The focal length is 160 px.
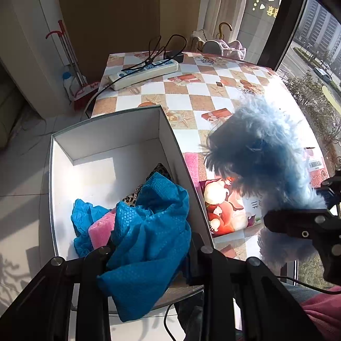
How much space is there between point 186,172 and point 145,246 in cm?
15.7

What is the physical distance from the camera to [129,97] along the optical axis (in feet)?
1.29

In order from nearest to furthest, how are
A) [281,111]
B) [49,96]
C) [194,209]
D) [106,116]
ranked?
1. [281,111]
2. [194,209]
3. [106,116]
4. [49,96]

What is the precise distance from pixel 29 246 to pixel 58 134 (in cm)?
96.2

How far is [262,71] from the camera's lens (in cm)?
54.7

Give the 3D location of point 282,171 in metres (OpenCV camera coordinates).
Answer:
(0.069, -0.001, 0.081)

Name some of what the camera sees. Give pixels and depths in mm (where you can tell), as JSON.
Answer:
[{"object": "blue mesh cloth", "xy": [148, 236]}, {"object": "white open box", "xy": [106, 134], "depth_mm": 281}]

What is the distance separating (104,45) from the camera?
0.76m

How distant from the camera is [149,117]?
278 millimetres

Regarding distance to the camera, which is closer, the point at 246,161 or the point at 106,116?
the point at 246,161

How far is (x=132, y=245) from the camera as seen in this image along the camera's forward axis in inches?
2.50

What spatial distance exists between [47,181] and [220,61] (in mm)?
1158

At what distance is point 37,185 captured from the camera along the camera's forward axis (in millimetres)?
794

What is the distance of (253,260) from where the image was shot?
6.7cm

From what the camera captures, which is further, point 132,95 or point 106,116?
point 132,95

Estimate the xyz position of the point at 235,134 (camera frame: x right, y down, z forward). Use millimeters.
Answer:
(39, -21, 88)

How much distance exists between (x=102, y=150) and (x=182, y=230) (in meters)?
0.29

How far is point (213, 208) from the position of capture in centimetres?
23.2
